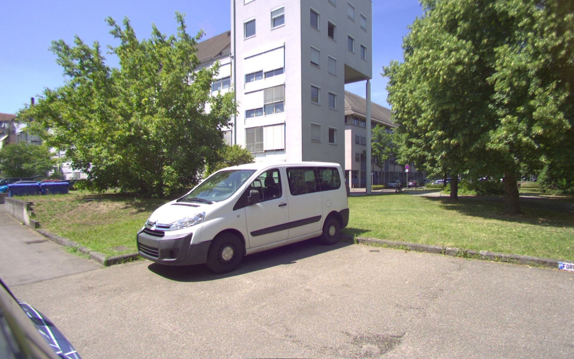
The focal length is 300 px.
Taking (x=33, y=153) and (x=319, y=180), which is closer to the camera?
(x=319, y=180)

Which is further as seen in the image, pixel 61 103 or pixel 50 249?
pixel 61 103

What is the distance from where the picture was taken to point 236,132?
2728 centimetres

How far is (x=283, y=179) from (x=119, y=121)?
8095mm

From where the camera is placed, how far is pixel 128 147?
12.6 m

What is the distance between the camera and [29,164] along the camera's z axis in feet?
153

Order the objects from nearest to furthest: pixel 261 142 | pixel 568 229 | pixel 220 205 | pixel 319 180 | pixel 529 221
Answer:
pixel 220 205 → pixel 319 180 → pixel 568 229 → pixel 529 221 → pixel 261 142

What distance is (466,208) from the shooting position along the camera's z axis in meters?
14.3

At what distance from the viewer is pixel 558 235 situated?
7.05 meters

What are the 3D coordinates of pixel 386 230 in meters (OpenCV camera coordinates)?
(2.70, 1.32, 7.79)

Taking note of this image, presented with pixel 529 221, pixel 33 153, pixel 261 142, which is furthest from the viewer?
pixel 33 153

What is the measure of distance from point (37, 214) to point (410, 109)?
15.0m

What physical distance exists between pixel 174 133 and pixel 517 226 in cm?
1203

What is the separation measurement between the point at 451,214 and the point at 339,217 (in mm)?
7016

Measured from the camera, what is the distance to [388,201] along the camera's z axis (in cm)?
1976

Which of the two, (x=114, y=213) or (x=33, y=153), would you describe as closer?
(x=114, y=213)

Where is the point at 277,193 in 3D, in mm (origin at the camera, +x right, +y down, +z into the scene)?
(-98, 291, 6010)

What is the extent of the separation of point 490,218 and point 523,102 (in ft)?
12.4

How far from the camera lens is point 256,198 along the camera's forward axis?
524 cm

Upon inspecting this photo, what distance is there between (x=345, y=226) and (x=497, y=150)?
24.0ft

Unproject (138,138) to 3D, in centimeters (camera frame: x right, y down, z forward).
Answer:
(-623, -168, 1293)

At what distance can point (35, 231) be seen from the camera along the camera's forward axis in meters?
9.36

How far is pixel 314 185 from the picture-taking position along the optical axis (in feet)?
25.3
